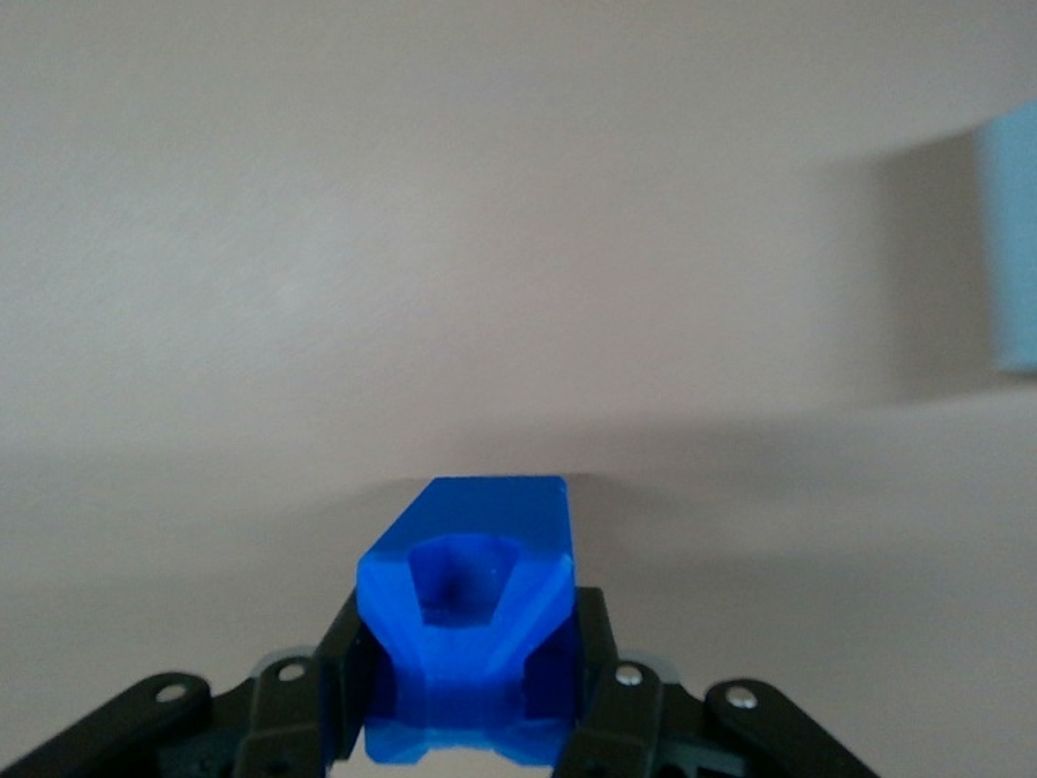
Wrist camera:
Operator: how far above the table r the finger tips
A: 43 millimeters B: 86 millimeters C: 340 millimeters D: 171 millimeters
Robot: B
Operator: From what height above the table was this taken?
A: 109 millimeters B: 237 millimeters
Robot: B
